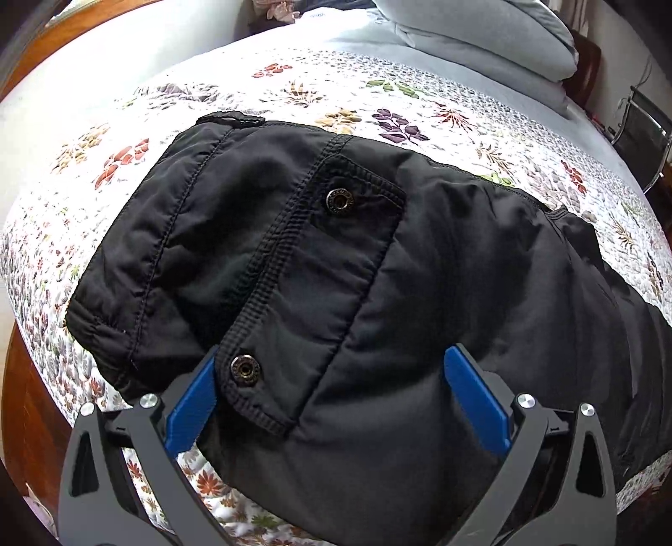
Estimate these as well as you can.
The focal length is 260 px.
<question>What depth does the camera see the spot at (361,266) at, in cm?</question>
<answer>10.2</answer>
<question>Along the viewing direction, how far away is the spot at (260,142), in cm?</question>
<answer>11.1</answer>
<question>What's the distance from my viewpoint to the spot at (513,336), in cm?</question>
<answer>9.9</answer>
